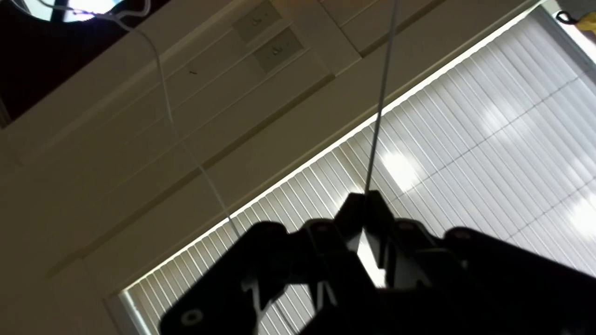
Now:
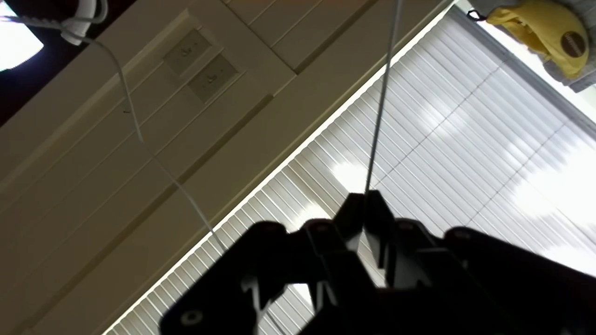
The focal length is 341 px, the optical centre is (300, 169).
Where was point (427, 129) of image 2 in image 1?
[488, 131]
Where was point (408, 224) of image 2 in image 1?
on the gripper
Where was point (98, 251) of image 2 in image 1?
[149, 199]
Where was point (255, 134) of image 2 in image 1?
[312, 111]
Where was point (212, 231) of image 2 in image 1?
[256, 199]
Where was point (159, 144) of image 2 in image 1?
[218, 108]
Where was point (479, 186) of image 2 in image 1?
[533, 197]
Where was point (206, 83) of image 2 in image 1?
[271, 55]
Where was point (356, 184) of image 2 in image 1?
[404, 176]
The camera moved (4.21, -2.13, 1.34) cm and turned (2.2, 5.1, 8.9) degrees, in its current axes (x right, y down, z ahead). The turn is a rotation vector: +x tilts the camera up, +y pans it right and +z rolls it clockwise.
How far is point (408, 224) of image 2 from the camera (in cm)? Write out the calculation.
Same point in image 1: it moves with the camera, so can't triangulate
Estimated depth ≈ 12.8 cm
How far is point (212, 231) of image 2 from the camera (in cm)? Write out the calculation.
Same point in image 1: (256, 199)
Lens distortion: small
Without the rotation = (256, 199) rotated by (-2.2, -5.1, -8.9) degrees = (231, 222)
Shift in x = 231 − 212 = 19 px
Pixels from centre = 231 − 300 = -69 px
Depth = (focal length × move right − pixels from centre × move ahead) ÷ shift = (341 × 4.21 − (-69) × 1.34) ÷ 19 = (1435.61 − (-92.46)) ÷ 19 = 1528.07 ÷ 19 = 80.4 cm
